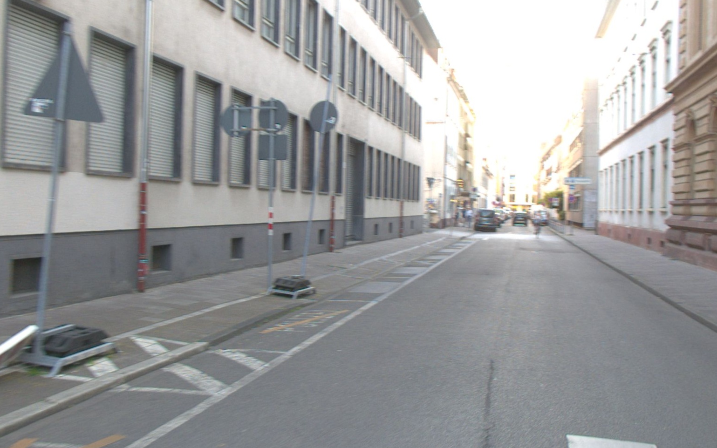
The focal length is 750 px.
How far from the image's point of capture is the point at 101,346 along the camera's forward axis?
7.35m

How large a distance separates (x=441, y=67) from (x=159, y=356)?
5915 cm

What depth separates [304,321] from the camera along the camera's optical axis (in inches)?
400

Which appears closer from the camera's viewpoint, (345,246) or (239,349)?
(239,349)

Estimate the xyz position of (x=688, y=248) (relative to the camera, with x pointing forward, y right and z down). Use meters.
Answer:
(24.17, 10.43, 0.74)

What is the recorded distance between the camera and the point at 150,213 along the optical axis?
12.6 metres

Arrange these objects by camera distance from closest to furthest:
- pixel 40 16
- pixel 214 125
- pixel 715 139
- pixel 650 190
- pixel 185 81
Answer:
pixel 40 16 < pixel 185 81 < pixel 214 125 < pixel 715 139 < pixel 650 190

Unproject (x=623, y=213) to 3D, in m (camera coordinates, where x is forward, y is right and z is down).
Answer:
(42.52, 14.77, -0.57)

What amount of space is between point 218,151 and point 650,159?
79.9 feet

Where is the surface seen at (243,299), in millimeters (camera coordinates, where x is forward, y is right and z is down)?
(11878, -1817, 1141)

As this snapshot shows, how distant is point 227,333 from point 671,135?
24551 mm

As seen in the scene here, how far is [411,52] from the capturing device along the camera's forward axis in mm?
41927

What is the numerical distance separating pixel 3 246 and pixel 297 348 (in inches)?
152

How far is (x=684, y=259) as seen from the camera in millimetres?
23300

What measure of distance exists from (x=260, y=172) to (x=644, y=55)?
953 inches

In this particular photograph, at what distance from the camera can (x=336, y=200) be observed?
25325mm

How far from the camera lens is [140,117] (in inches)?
477

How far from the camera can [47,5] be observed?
31.4ft

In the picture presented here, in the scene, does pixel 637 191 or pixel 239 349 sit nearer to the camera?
pixel 239 349

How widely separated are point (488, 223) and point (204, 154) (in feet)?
163

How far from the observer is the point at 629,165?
40277 millimetres

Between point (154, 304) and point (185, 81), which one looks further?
point (185, 81)

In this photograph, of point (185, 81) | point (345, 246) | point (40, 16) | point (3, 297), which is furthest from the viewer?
point (345, 246)
